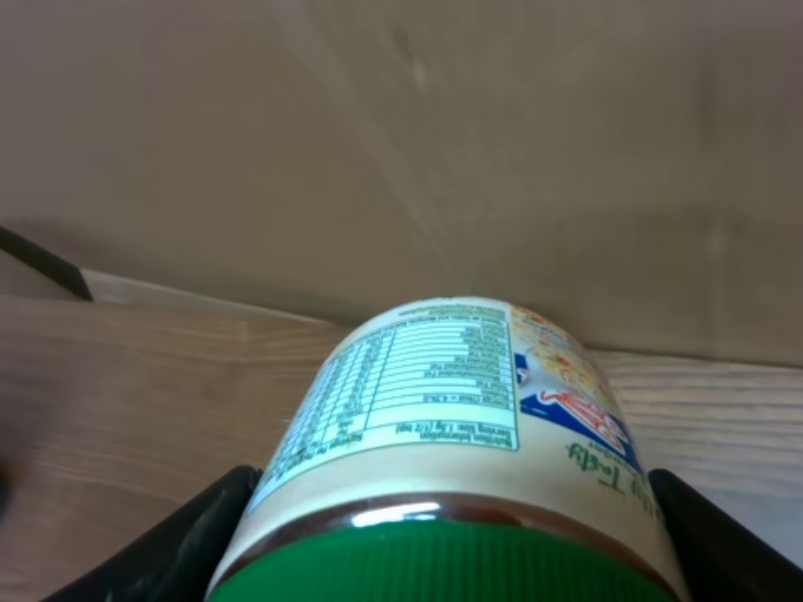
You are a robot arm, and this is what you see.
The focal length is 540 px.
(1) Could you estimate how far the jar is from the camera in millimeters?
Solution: The camera is 64 mm from the jar.
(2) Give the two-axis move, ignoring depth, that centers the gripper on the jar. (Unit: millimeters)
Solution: Correction is 0 mm to the left and 24 mm up.
